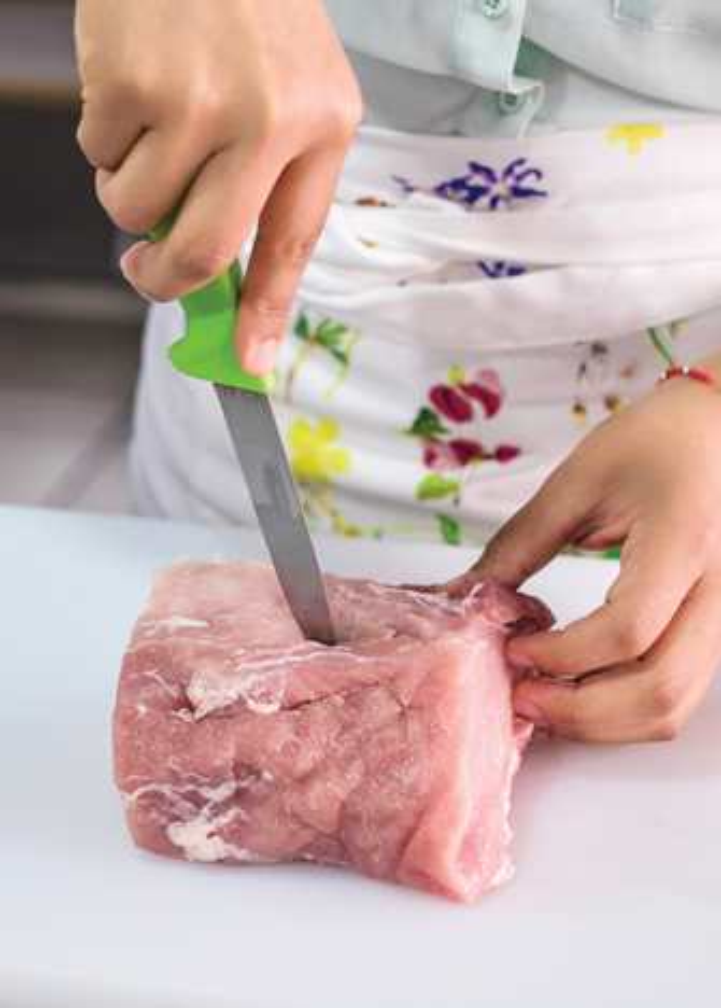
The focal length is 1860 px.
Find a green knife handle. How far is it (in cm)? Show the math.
Location: (211, 330)
Edge pixels: (177, 207), (229, 384)
Size in the image = sqrt((229 - 177)^2 + (384 - 207)^2) = 184 px
Physical size ≈ 6.0 cm
Distance = focal length * physical size / size in the image = 1860 * 6.0 / 184 = 60.7 cm
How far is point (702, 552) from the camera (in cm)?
67.5
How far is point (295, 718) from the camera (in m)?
0.647
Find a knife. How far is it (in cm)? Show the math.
Location: (255, 442)
Edge pixels: (173, 214), (323, 640)
Size in the image = sqrt((323 - 173)^2 + (640 - 214)^2) = 452 px
Physical size ≈ 15.6 cm
Distance = focal length * physical size / size in the image = 1860 * 15.6 / 452 = 64.2 cm
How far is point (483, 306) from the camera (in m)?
0.802
